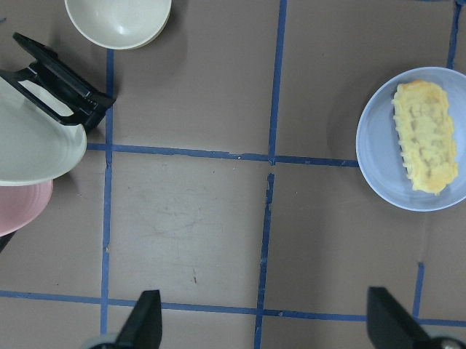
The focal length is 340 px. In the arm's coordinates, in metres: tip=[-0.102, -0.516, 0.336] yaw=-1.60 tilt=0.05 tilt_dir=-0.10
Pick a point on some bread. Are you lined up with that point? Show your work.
Bread: pixel (423, 120)
Where the gripper would land: (244, 198)
Error right in the image ≈ 0.234 m
Error up in the image ≈ 0.107 m
Image right, in the arm's axes = (cos(yaw), sin(yaw)) = (cos(-1.60), sin(-1.60)) = (-0.029, -1.000)
Image up, in the arm's axes = (-sin(yaw), cos(yaw)) = (1.000, -0.029)
Move = error right × image right + error up × image up = 0.234 × (-0.029, -1.000) + 0.107 × (1.000, -0.029) = (0.100, -0.237) m
Target = tip + move = (-0.102, -0.516) + (0.100, -0.237) = (-0.002, -0.753) m
Distance to move = √(0.100² + (-0.237)²) = 0.257 m
Lined up (within 0.02 m)? 0.257 ≥ 0.02, so no
